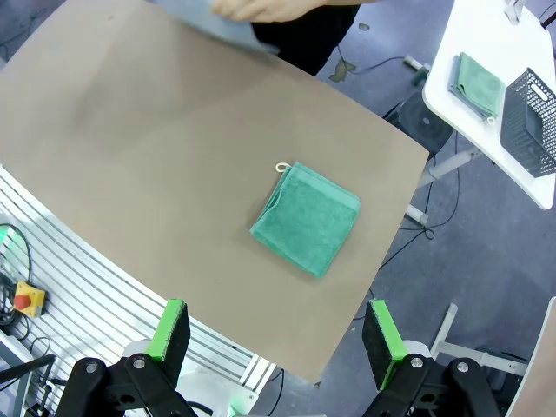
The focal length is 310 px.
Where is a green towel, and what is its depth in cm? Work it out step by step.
Position in the image: (306, 221)
Edge pixels: (284, 257), (329, 181)
Size in the image = sqrt((329 - 284)^2 + (257 - 181)^2) = 88 px
True size ≈ 18.0 cm
Depth = focal length * true size / size in the image = 310 * 18.0 / 88 = 63.4 cm
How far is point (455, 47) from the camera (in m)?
0.813
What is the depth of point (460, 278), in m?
1.618
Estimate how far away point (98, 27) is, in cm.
66.8
